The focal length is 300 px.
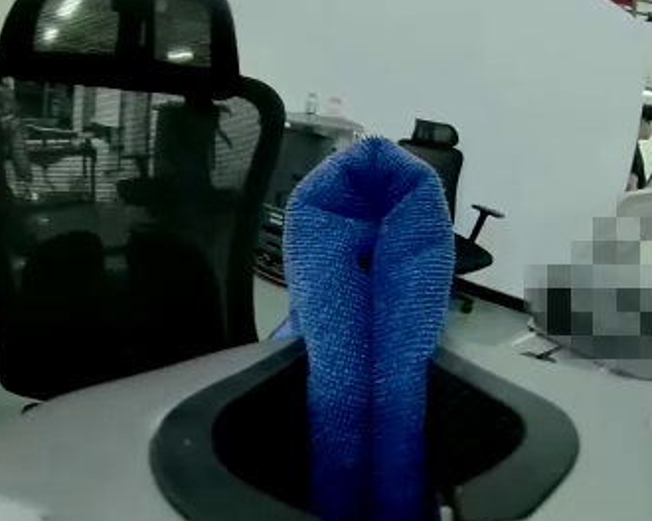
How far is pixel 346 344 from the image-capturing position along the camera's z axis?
0.094 m

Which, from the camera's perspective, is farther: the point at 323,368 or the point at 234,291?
the point at 234,291

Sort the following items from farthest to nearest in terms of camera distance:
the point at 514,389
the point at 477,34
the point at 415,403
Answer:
the point at 477,34
the point at 415,403
the point at 514,389

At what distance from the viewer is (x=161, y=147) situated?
0.405 meters

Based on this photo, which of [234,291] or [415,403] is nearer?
[415,403]

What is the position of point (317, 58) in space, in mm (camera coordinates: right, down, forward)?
(-108, -1694, 2131)

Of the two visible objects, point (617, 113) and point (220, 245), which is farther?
point (617, 113)

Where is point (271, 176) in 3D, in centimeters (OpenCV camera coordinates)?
(-9.6, -14.3, 49.9)

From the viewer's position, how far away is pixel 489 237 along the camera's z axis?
6.122 feet

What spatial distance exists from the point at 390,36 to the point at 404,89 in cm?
44.3

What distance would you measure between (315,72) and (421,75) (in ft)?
3.127

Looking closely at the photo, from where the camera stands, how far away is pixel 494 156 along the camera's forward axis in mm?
1672

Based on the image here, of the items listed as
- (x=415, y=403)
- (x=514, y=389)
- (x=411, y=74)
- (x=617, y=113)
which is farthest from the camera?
(x=411, y=74)

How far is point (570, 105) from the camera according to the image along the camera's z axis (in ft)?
4.253

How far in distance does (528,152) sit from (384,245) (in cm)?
203.0

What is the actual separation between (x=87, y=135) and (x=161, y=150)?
0.114 metres

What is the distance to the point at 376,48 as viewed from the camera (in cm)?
183.0

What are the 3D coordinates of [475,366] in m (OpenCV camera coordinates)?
(0.042, 0.032, 0.081)

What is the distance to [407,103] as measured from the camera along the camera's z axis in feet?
6.088

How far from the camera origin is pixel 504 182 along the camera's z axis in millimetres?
1692

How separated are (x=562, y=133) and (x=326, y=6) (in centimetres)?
211.9

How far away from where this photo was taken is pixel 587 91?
1201mm

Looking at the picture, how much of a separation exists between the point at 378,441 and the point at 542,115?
2.090 metres
